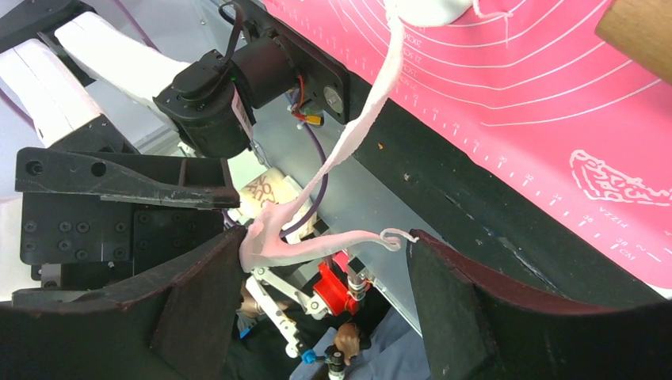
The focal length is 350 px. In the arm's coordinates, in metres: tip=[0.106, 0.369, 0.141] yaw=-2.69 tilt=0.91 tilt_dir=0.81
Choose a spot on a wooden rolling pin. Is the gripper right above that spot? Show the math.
Wooden rolling pin: pixel (635, 23)
Where the gripper would land: (510, 84)
Error right in the picture ≈ 0.028 m
Error up in the picture ≈ 0.078 m
Picture right, in the arm's axes = (cos(yaw), sin(yaw)) = (cos(-2.69), sin(-2.69)) = (-0.900, -0.436)
Picture up, in the arm's axes = (-sin(yaw), cos(yaw)) = (0.436, -0.900)
Move = error right × picture right + error up × picture up = 0.028 × (-0.900, -0.436) + 0.078 × (0.436, -0.900) = (0.009, -0.082) m
Target = tip + move = (0.106, 0.369) + (0.009, -0.082) = (0.115, 0.287) m
Distance to move = √(0.009² + (-0.082)²) = 0.082 m
Lined up (within 0.02 m)? 0.082 ≥ 0.02, so no
